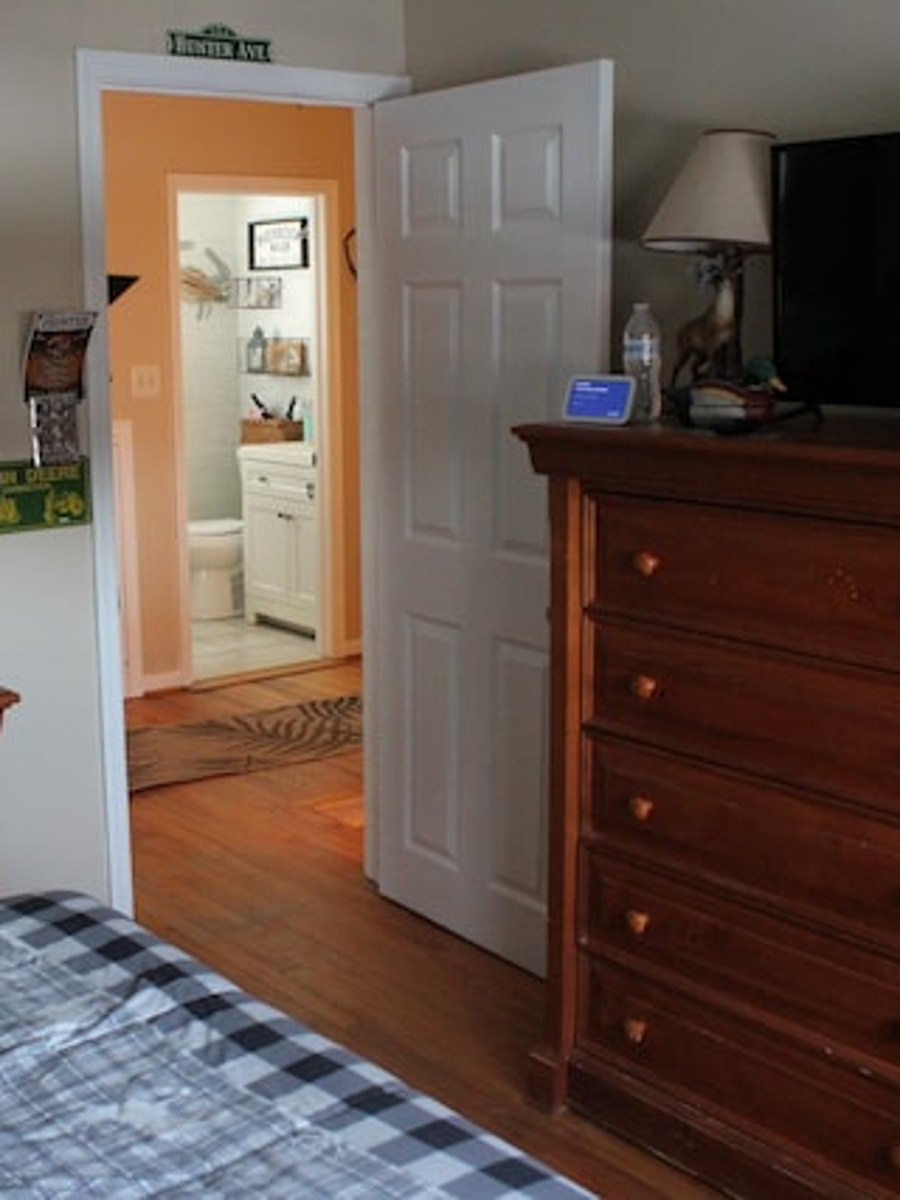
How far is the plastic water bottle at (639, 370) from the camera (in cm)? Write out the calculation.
Edges: (639, 302), (642, 423)
Actual span ~ 23.0 cm
Span in the image = sqrt((642 - 639)**2 + (423 - 302)**2) = 121 px
Focal length ~ 1540 px
Distance from the camera = focal length * actual span / span in the image = 1540 * 23.0 / 121 = 292.7 cm
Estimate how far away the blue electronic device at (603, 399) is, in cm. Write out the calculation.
Edges: (564, 399), (634, 399)
Actual span ~ 12.9 cm
Span in the image = 634 - 564 = 70 px
Distance from the camera = focal length * actual span / span in the image = 1540 * 12.9 / 70 = 283.8 cm
